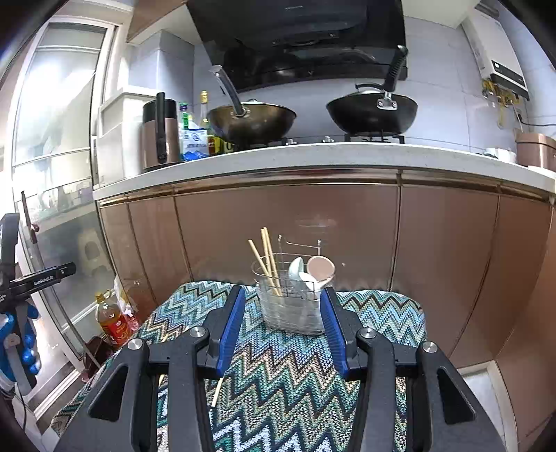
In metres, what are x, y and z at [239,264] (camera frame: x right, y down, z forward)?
(-0.116, 0.072, 0.561)

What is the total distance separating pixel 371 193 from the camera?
40.8cm

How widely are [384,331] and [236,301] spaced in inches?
13.64

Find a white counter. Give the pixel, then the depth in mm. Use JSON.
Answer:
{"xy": [313, 156], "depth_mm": 408}

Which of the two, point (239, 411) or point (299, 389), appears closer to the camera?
point (239, 411)

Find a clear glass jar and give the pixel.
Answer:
(290, 304)

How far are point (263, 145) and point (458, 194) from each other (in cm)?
65.8

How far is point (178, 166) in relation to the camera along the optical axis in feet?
1.639

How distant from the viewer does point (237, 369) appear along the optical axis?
30.7cm

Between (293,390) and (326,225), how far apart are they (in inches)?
13.07

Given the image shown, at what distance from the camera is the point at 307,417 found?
8.44 inches

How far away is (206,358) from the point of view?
6.6cm

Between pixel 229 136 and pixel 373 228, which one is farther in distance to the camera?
pixel 229 136

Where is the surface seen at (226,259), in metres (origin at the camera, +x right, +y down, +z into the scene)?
(-0.153, 0.061, 0.567)

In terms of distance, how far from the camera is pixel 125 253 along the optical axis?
2.362ft

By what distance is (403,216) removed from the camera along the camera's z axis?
0.405 meters

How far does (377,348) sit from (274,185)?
423mm

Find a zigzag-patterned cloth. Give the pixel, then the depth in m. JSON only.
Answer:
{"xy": [278, 379], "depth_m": 0.285}

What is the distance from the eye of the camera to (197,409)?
0.042 metres
